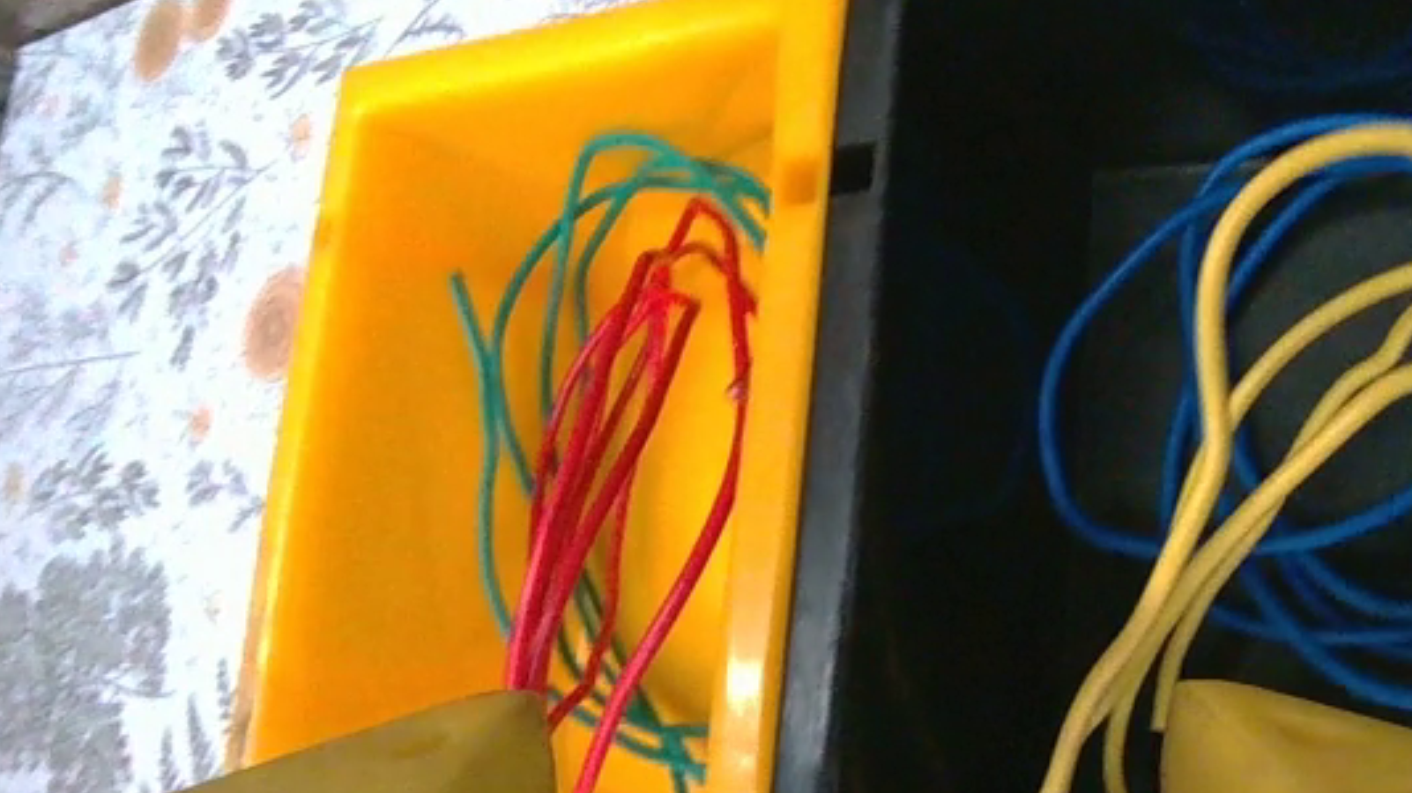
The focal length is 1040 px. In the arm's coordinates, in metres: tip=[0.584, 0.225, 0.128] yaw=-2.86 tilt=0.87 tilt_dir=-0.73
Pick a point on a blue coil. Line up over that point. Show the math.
Blue coil: at (1103, 350)
Where the gripper would land: (1042, 704)
Gap right in the picture ≈ -0.004 m
Gap up in the picture ≈ 0.058 m
Picture right, in the arm's axes = (cos(yaw), sin(yaw)) = (cos(-2.86), sin(-2.86)) = (-0.961, -0.278)
Picture up, in the arm's axes = (-sin(yaw), cos(yaw)) = (0.278, -0.961)
Move = gap right * picture right + gap up * picture up = -0.004 * (-0.961, -0.278) + 0.058 * (0.278, -0.961) = (0.020, -0.055) m
New position = tip + move = (0.584, 0.225) + (0.020, -0.055) = (0.604, 0.170) m
Length of the move = sqrt(0.020^2 + (-0.055)^2) = 0.059 m
Lined up before the move (within 0.02 m)? 0.059 >= 0.02, so no
